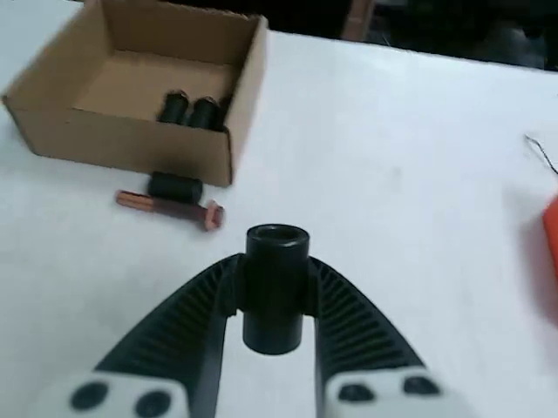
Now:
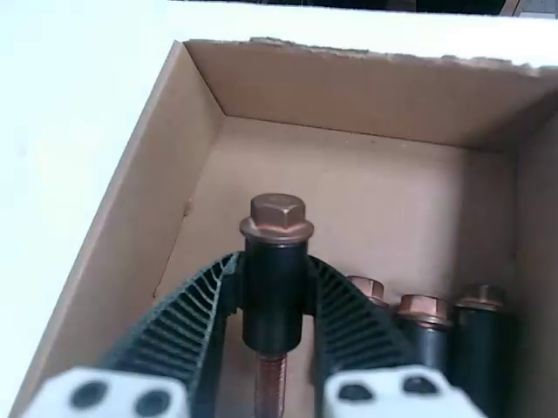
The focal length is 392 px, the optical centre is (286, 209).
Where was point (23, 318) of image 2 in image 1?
out of view
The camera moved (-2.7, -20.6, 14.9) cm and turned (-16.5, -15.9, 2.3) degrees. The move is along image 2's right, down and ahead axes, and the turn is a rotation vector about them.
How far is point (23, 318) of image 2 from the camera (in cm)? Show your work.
Match in image 1: out of view, so can't triangulate
Depth by eye ≈ 18.5 cm
